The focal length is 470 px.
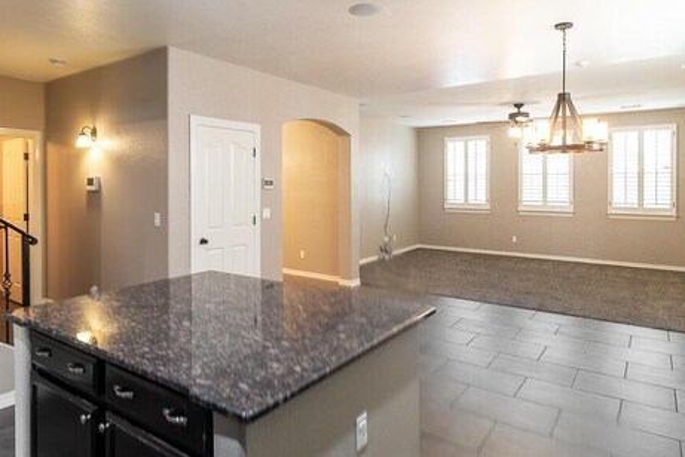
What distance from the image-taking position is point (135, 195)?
4.26 m

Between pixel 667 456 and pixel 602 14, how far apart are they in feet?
9.37

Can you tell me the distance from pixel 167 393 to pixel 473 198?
30.6ft

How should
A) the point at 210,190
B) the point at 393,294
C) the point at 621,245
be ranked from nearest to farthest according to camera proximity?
the point at 210,190
the point at 393,294
the point at 621,245

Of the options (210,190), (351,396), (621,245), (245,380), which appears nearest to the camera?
(245,380)

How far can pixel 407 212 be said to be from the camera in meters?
10.2

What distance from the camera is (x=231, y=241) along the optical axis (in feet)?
15.3

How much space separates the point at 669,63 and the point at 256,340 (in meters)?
5.32

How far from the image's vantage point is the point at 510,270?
816 centimetres

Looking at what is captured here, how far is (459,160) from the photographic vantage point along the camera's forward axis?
33.4 feet

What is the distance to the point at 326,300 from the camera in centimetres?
224

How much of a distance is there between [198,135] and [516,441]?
343 centimetres

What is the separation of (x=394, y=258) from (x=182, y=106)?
598 cm

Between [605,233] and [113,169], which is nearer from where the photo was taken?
[113,169]

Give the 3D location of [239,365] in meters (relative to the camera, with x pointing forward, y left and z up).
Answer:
(1.46, 0.32, -0.42)

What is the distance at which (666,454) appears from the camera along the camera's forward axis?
2.79 meters

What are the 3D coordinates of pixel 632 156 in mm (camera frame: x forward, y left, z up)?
(8375, -5083, 1289)

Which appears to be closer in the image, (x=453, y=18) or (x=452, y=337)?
(x=453, y=18)

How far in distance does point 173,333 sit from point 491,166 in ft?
29.5

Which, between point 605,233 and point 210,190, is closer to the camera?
point 210,190

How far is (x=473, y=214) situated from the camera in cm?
1005

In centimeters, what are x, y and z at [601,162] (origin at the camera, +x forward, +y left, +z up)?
(861, -467, 122)

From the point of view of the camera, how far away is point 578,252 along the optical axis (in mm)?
8978
